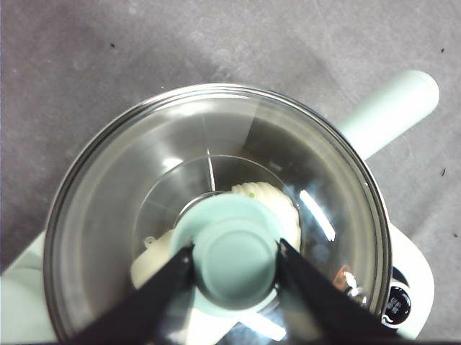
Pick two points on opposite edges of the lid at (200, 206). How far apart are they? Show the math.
Physical span ~ 15.4 cm
Opposite edges: (50, 218), (378, 192)
Apparent span = sqrt((378 - 50)**2 + (218 - 192)**2) = 329 px
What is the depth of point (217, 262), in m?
0.105
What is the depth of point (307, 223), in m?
0.178
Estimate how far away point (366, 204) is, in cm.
16.1
